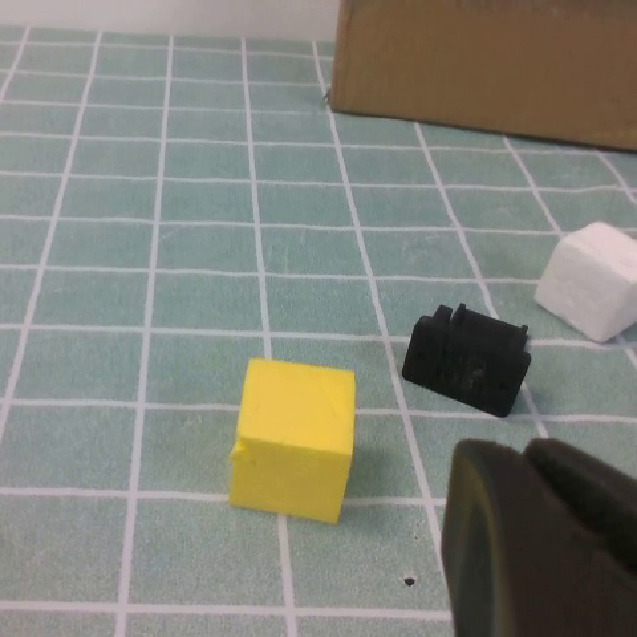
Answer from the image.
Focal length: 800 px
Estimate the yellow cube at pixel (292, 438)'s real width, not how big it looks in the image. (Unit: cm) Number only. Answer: 3.5
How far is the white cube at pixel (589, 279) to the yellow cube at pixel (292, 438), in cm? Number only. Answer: 15.7
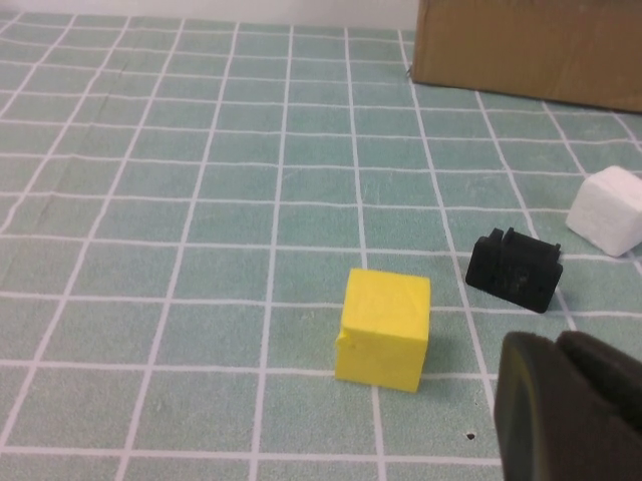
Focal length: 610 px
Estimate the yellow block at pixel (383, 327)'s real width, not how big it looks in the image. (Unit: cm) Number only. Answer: 3.5
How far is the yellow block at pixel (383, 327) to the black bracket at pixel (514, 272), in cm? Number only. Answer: 8.7
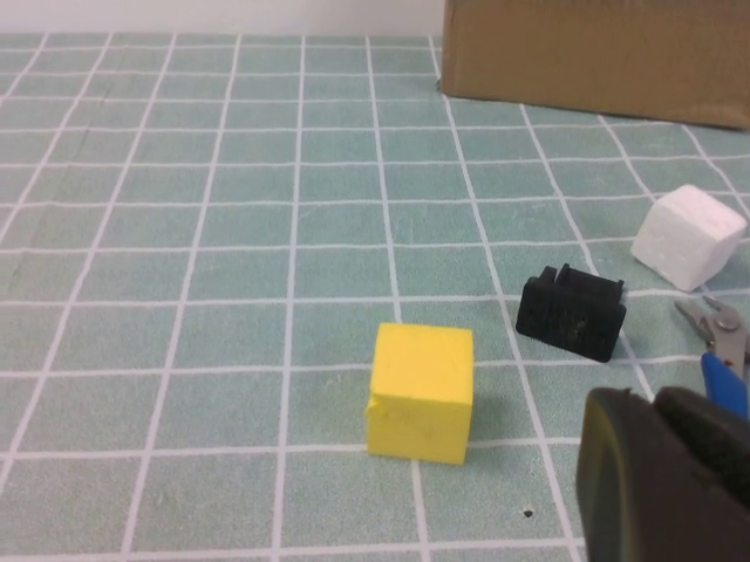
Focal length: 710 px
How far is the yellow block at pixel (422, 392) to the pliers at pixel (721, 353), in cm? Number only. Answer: 13.7
